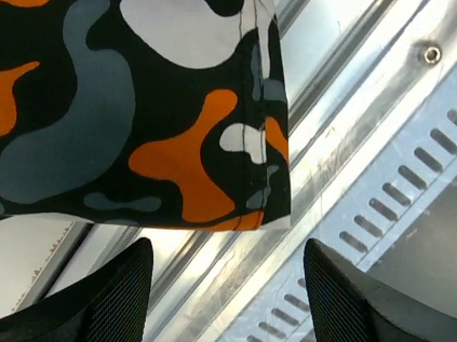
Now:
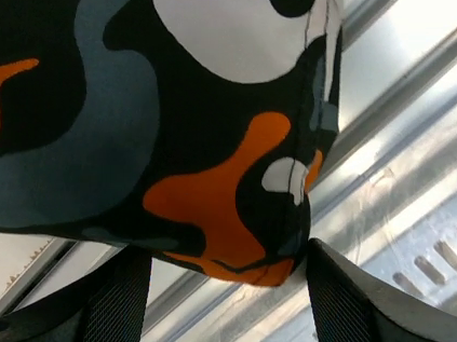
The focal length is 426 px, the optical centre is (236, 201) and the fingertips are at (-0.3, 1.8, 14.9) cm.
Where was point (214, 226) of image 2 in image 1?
[187, 181]
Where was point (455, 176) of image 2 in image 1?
[385, 128]
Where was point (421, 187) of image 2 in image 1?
[362, 138]
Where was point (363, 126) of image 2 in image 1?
[309, 95]
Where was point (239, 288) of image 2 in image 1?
[228, 248]
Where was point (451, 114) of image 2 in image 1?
[372, 76]
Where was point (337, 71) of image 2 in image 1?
[277, 53]
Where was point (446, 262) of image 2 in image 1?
[395, 200]
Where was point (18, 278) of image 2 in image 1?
[42, 270]
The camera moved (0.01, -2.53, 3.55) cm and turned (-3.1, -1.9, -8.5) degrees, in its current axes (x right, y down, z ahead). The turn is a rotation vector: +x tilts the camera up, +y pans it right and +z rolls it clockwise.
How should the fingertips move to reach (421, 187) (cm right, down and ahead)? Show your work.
In image 1: (362, 138)
Lens distortion: small
With the camera's turn undone = (362, 138) rotated by (3.1, 1.9, 8.5) degrees = (388, 134)
Shift in y = 134 - 187 = -53 px
Pixels from centre = 134 - 201 = -67 px
Depth = (focal length * move down - pixels from centre * move ahead) / shift = (426 * (-2.53) - (-67) * 3.55) / (-53) = (-1077.78 - (-237.85)) / (-53) = -839.93 / (-53) = 15.8 cm
Right of the camera = (x - centre x) * depth / focal length = (421 - 236) * 15.8 / 426 = 6.9 cm
Down from the camera = (y - centre y) * depth / focal length = (187 - 201) * 15.8 / 426 = -0.5 cm
Offset = (right, down, depth) - fingertips = (6.9, -0.5, 15.8) - (-0.3, 1.8, 14.9) = (7.2, -2.3, 0.9) cm
Between the fingers? no
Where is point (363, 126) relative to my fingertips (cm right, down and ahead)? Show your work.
In image 1: (309, 95)
Lens distortion: small
With the camera's turn undone = (309, 95) rotated by (3.1, 1.9, 8.5) degrees = (342, 83)
Shift in y = 83 - 126 = -43 px
Pixels from centre = 83 - 201 = -118 px
Depth = (focal length * move down - pixels from centre * move ahead) / shift = (426 * (-2.53) - (-118) * 3.55) / (-43) = (-1077.78 - (-418.9)) / (-43) = -658.88 / (-43) = 15.3 cm
Right of the camera = (x - centre x) * depth / focal length = (363 - 236) * 15.3 / 426 = 4.6 cm
Down from the camera = (y - centre y) * depth / focal length = (126 - 201) * 15.3 / 426 = -2.7 cm
Offset = (right, down, depth) - fingertips = (4.6, -2.7, 15.3) - (-0.3, 1.8, 14.9) = (4.9, -4.5, 0.4) cm
Between the fingers? no
